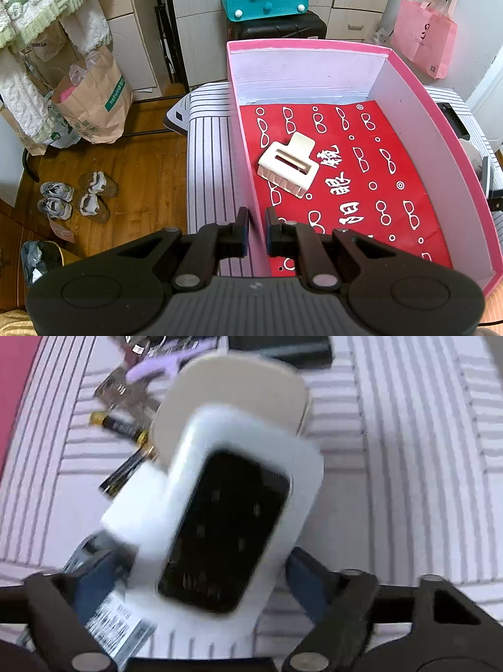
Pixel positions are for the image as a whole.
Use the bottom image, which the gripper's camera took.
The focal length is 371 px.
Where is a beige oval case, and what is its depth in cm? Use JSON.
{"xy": [244, 387], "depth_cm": 18.3}
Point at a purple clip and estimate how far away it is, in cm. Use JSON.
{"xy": [156, 370], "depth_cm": 22.9}
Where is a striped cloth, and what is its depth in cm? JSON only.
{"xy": [403, 407], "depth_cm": 18.7}
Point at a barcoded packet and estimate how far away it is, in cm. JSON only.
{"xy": [118, 625], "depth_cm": 17.4}
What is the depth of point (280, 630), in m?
0.162
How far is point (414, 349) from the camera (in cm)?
19.9
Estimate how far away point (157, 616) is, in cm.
14.7
